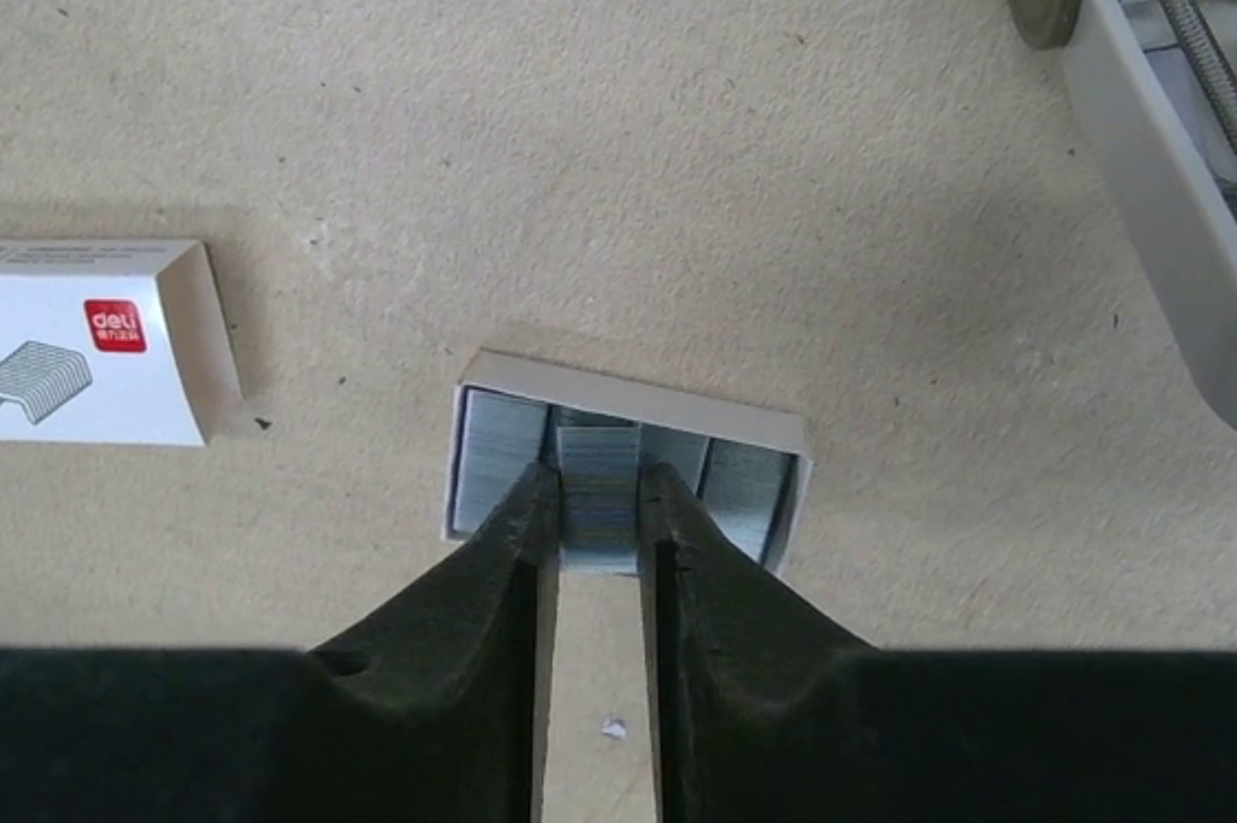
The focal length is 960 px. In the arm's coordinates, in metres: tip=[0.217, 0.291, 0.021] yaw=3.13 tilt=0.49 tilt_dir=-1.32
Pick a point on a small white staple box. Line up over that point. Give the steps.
Small white staple box: pixel (23, 344)
Spot straight below the gripper: (599, 481)
Error right in the picture ≈ -0.088 m
Error up in the picture ≈ 0.021 m
Picture right, in the arm's axes = (cos(yaw), sin(yaw)) = (cos(3.13), sin(3.13)) = (-1.000, 0.012)
Picture up, in the arm's axes = (-sin(yaw), cos(yaw)) = (-0.012, -1.000)
Move = error right × picture right + error up × picture up = -0.088 × (-1.000, 0.012) + 0.021 × (-0.012, -1.000) = (0.088, -0.022) m
New position = tip + move = (0.217, 0.291) + (0.088, -0.022) = (0.305, 0.269) m
Length of the move = √(0.088² + (-0.022)²) = 0.091 m
Already lined up (within 0.02 m)? 0.091 ≥ 0.02, so no
